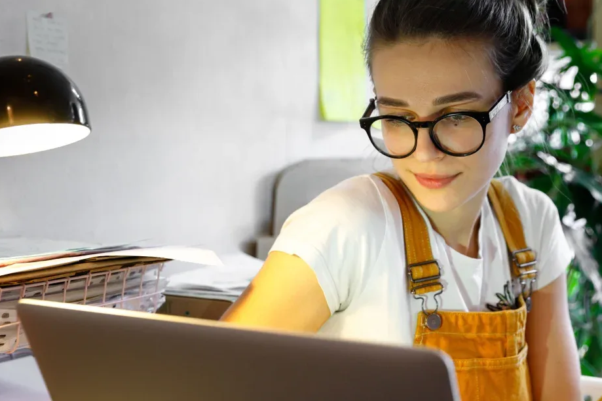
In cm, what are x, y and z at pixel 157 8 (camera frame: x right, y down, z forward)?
(-28, -37, 139)

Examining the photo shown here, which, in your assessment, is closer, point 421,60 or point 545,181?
point 421,60

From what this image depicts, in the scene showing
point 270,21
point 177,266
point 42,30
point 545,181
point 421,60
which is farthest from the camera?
point 545,181

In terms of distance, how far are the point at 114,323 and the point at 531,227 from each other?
2.66ft

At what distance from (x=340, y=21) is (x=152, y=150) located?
30.9 inches

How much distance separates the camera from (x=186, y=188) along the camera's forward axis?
1477 mm

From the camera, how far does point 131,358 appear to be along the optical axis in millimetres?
516

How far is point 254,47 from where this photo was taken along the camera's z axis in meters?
1.64

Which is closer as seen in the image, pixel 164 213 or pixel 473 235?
pixel 473 235

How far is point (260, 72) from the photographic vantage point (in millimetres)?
1666

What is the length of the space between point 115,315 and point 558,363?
31.6 inches

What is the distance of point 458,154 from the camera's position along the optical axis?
941 mm

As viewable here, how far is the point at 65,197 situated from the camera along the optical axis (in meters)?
1.22

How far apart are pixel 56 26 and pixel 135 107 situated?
22 centimetres

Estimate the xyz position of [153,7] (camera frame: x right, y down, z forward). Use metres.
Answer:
(-0.28, -0.37, 1.38)

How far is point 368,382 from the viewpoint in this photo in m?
0.45

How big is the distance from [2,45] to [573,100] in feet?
5.10

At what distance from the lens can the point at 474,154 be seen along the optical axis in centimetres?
97

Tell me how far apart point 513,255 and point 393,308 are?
0.26 meters

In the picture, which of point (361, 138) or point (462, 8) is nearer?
point (462, 8)

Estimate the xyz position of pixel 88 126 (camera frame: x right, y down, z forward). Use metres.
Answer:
(-0.22, -0.08, 0.76)

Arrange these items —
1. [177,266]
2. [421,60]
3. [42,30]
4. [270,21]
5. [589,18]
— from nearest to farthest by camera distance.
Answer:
[421,60] < [42,30] < [177,266] < [270,21] < [589,18]

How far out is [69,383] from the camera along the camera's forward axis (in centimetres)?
57
